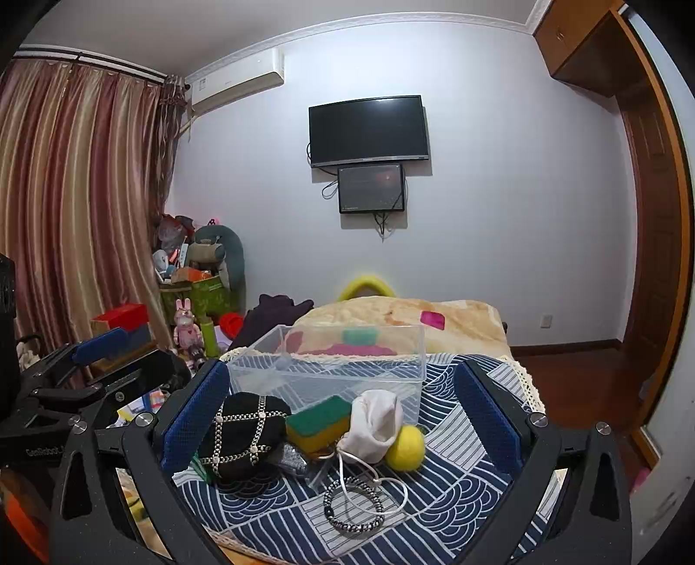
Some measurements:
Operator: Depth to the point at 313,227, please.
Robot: The distance between the lens and the point at 313,227 is 171.7 cm.
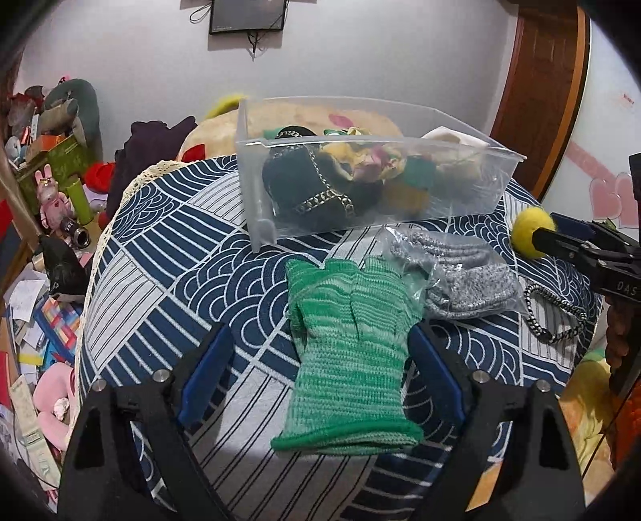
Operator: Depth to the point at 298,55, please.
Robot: The distance between the lens and the point at 298,55 is 104.6 cm.
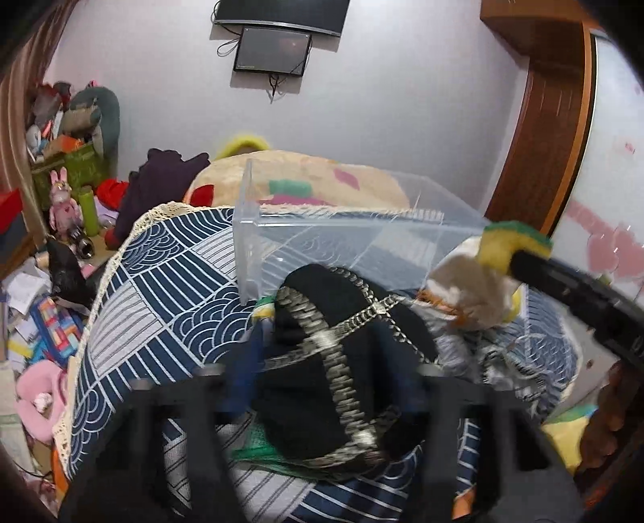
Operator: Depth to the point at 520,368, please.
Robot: The distance between the lens and the point at 520,368 is 15.0 cm.
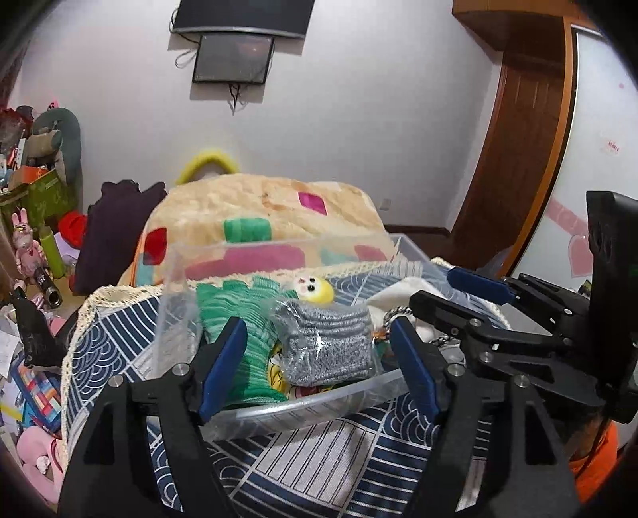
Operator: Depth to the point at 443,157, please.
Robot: The distance between the lens and the point at 443,157 is 175.3 cm.
